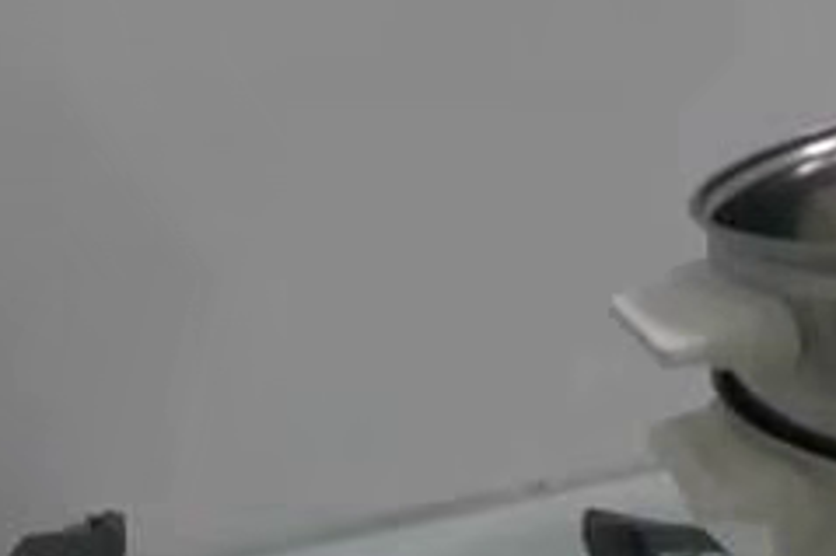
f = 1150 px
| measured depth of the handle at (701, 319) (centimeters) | 39.2 |
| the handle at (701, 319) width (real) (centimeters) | 6.1 |
